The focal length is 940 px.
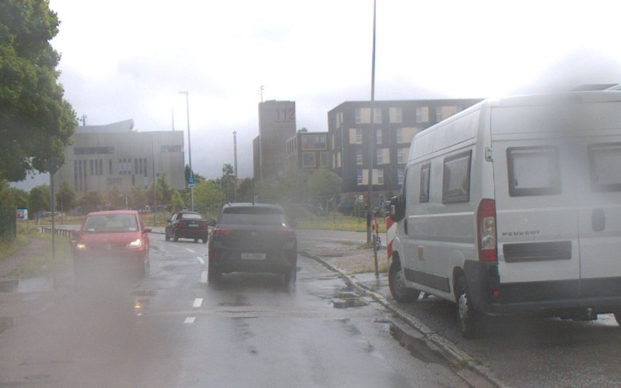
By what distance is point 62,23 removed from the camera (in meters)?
35.6

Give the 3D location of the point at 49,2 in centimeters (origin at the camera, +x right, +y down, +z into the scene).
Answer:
(-1168, -816, 4156)

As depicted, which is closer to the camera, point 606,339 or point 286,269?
point 606,339

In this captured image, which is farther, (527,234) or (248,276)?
(248,276)

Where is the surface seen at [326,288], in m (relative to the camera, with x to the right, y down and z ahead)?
(0.28, 1.68, 17.37)

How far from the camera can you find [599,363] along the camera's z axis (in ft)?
29.2

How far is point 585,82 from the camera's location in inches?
379

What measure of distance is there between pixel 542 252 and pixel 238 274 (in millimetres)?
8840

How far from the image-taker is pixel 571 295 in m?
9.56

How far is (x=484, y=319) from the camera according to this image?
1002 centimetres

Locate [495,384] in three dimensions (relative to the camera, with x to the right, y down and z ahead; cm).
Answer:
(158, 156, 808)

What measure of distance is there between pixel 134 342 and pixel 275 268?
7540 mm

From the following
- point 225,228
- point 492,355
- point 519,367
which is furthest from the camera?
point 225,228

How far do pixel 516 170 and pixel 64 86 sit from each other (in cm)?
3321

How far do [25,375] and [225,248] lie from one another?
30.4ft

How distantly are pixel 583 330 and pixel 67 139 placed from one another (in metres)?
29.1

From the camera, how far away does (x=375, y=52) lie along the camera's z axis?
104ft

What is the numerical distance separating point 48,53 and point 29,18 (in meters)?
8.23

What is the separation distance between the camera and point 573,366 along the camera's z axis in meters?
8.71

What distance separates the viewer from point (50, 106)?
110 feet

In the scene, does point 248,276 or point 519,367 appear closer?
point 519,367

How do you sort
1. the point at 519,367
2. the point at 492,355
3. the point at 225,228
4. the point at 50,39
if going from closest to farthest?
the point at 519,367 → the point at 492,355 → the point at 225,228 → the point at 50,39

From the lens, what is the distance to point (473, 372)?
362 inches
